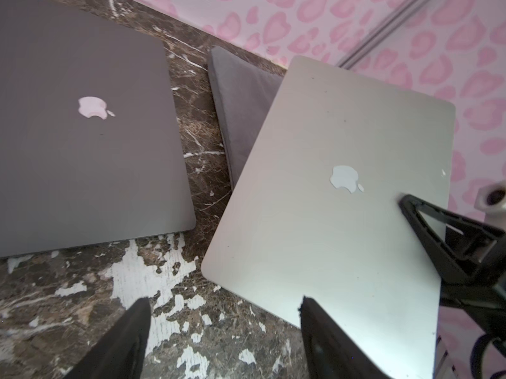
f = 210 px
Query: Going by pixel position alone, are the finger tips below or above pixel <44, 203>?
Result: The finger tips appear below pixel <44, 203> in the image.
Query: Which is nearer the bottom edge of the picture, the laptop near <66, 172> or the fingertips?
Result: The fingertips are nearer the bottom of the picture than the laptop near <66, 172>.
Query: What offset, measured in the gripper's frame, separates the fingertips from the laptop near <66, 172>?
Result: 16.1 centimetres left, 0.1 centimetres up and 13.9 centimetres forward, relative to the hand.
